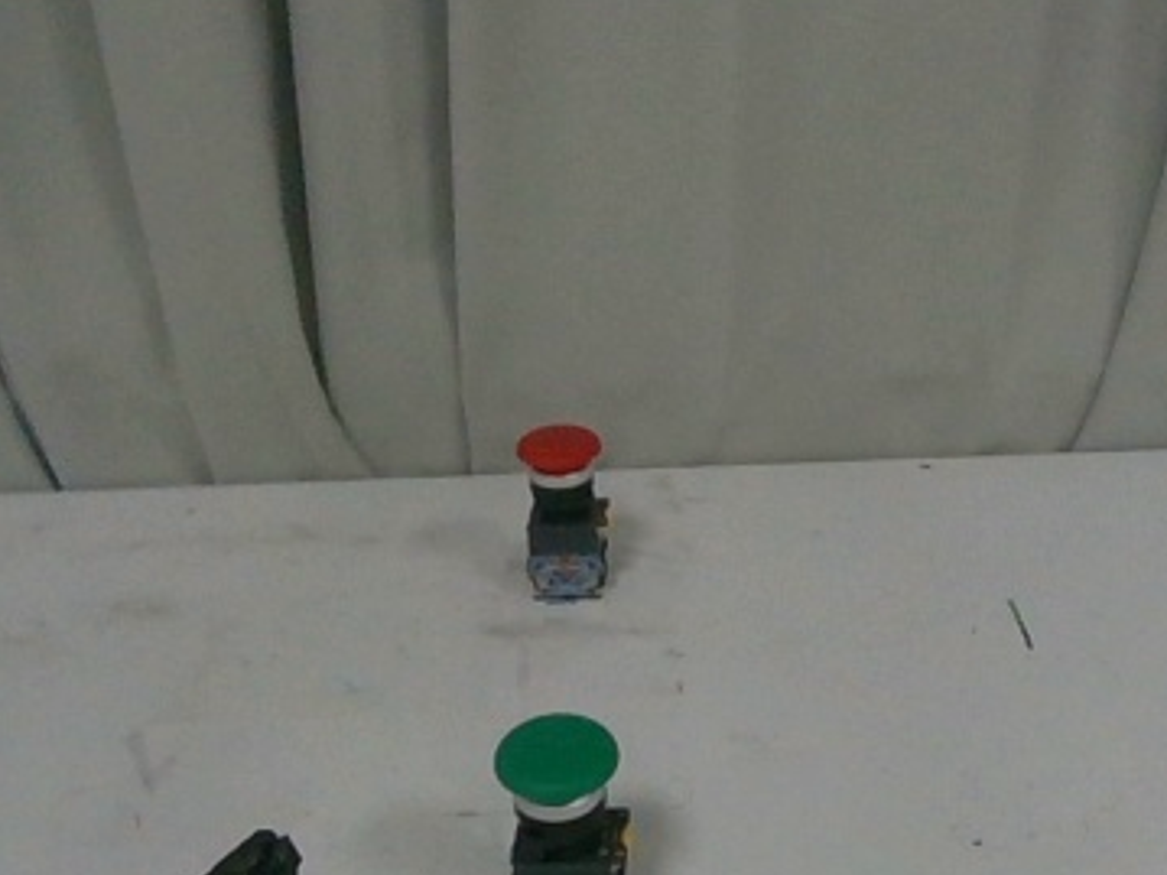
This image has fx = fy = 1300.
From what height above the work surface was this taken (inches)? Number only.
13.2
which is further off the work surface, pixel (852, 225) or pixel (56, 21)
pixel (56, 21)
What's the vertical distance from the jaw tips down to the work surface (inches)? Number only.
10.4
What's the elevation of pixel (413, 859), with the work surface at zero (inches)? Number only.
0.0
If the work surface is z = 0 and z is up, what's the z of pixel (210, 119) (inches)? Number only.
8.0
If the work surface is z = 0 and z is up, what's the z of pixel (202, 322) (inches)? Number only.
4.0
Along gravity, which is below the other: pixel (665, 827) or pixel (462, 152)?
pixel (665, 827)
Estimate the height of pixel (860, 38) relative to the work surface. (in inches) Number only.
8.9
